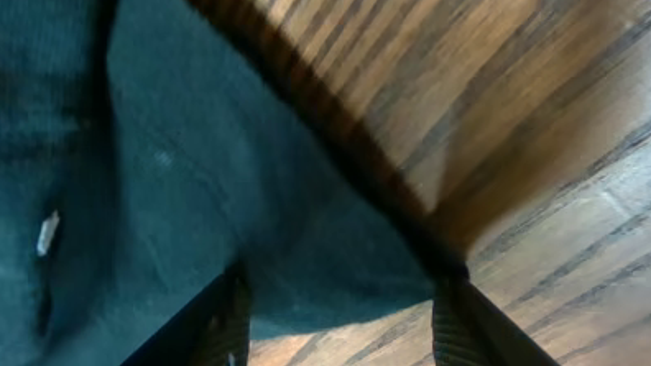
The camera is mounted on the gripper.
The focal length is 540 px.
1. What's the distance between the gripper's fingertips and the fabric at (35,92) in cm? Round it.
Approximately 7 cm.
